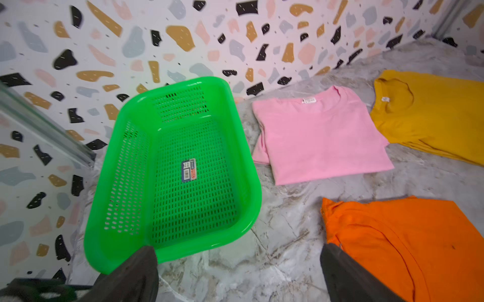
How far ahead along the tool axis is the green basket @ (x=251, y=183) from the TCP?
The along-axis distance from the fingertips to the green basket works out to 5.9 inches.
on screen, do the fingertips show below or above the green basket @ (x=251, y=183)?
The fingertips appear below the green basket @ (x=251, y=183) in the frame.
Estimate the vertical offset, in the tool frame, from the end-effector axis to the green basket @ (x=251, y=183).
The TCP, moving up or down in gripper coordinates to center on the green basket @ (x=251, y=183), needs to go 2.5 inches down.
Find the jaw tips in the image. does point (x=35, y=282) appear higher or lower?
In the image, point (x=35, y=282) appears lower than the jaw tips.
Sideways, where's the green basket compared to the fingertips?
Laterally, the green basket lies away from the gripper tips by 0.7 inches right.
